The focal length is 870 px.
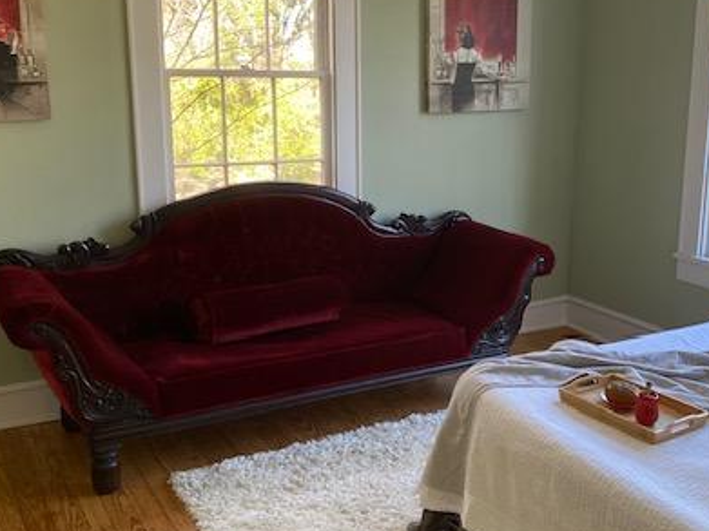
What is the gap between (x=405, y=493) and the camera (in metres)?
3.03

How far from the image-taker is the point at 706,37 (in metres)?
3.90

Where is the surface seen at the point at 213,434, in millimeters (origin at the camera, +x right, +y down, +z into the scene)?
(-575, 693, 3650)

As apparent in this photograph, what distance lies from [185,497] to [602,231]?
2.71m

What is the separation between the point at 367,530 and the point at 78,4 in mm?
2314

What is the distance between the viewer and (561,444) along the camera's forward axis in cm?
209

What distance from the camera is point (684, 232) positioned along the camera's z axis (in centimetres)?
414

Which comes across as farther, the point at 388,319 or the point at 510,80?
the point at 510,80

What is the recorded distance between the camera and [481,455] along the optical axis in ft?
7.68

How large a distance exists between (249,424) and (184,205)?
968 mm

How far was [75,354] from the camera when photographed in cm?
303

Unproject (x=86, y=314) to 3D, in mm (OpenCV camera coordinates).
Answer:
(-1068, 196, 3616)

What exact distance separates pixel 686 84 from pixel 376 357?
201 centimetres

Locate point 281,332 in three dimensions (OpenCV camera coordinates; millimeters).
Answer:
(-292, 275, 3609)

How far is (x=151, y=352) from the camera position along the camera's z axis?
344 cm

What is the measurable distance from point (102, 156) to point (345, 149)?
109 cm

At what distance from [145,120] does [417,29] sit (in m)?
1.38

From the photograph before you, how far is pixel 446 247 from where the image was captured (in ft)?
13.9

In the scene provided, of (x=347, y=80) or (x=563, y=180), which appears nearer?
(x=347, y=80)

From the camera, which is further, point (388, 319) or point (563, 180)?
point (563, 180)

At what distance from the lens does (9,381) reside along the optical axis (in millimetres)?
3735
